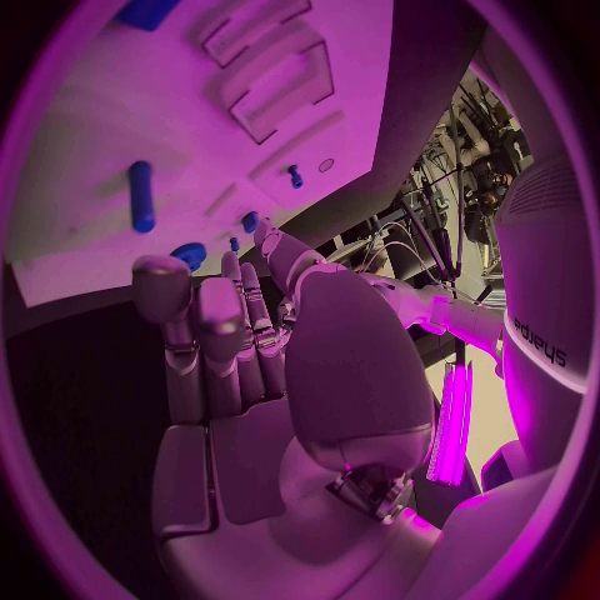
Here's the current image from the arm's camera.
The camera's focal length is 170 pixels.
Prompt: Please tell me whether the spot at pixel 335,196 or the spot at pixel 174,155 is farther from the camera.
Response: spot at pixel 335,196

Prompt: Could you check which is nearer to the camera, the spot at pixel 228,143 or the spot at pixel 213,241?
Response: spot at pixel 228,143

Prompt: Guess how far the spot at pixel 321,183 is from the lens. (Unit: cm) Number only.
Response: 23.4

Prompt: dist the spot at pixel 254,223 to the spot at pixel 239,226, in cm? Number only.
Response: 3.8

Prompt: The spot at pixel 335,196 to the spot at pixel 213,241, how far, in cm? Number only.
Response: 24.8

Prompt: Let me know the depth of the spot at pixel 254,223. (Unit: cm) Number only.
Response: 21.5

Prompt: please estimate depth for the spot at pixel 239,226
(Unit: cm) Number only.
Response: 23.8

